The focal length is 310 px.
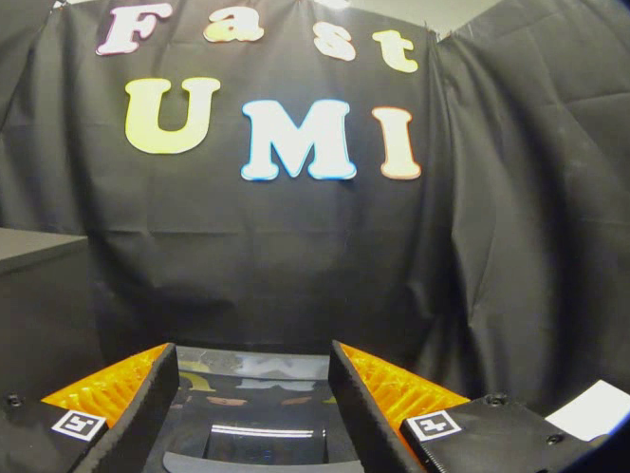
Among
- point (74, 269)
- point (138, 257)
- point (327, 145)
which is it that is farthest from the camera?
point (327, 145)

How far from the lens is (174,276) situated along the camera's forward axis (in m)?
0.82

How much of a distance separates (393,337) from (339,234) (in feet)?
1.57

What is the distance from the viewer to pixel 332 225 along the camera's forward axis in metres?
0.95

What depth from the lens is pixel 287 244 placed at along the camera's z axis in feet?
2.99

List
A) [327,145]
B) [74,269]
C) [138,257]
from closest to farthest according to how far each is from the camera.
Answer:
[74,269] → [138,257] → [327,145]

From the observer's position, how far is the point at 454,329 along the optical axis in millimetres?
931

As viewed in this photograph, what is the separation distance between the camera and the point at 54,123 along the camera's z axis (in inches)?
25.77

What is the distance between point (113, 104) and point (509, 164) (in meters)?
1.29

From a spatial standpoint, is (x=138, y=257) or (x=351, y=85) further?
(x=351, y=85)

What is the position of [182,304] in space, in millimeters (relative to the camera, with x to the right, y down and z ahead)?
(-384, 236, 840)

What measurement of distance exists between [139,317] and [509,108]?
1451 mm

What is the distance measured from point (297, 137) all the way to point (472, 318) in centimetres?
83.7

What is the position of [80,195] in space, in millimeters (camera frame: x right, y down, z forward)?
(-704, -143, 737)

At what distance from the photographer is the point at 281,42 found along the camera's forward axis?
0.91m

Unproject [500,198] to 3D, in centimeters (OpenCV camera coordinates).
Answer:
(60.7, -13.2, 86.7)

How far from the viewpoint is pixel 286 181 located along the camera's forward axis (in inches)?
35.93

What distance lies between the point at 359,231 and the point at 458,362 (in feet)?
2.00

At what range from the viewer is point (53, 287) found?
0.24 meters

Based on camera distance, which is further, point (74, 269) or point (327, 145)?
point (327, 145)

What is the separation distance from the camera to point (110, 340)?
2.573ft

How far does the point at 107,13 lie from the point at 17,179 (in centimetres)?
81.2

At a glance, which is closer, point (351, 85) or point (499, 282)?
point (499, 282)
